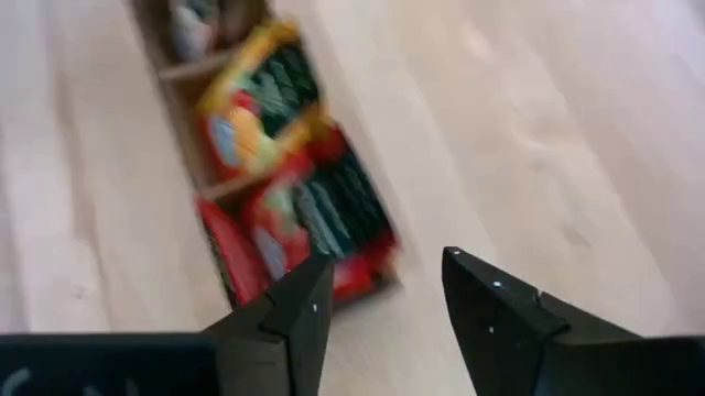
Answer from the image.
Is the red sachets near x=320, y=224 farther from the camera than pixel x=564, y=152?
Nope.
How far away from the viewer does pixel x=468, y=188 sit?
24.1 centimetres.
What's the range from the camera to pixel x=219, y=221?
17.5 centimetres.
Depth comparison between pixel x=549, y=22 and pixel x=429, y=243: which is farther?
Pixel x=549, y=22.
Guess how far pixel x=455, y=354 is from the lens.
21.5 centimetres.
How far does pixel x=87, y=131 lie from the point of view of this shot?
24.5 centimetres.
